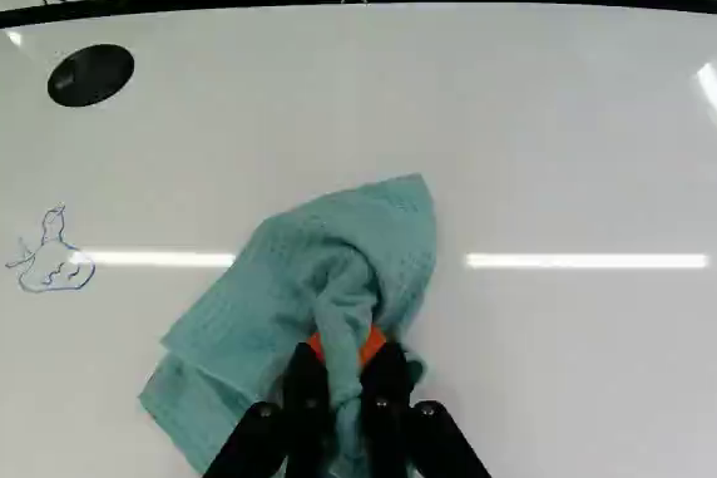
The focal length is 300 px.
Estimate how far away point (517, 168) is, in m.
0.254
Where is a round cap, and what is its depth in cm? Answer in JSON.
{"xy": [90, 75], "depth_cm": 29.6}
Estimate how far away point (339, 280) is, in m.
0.163
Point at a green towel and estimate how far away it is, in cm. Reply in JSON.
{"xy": [273, 297], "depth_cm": 18.8}
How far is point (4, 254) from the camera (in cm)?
23.5
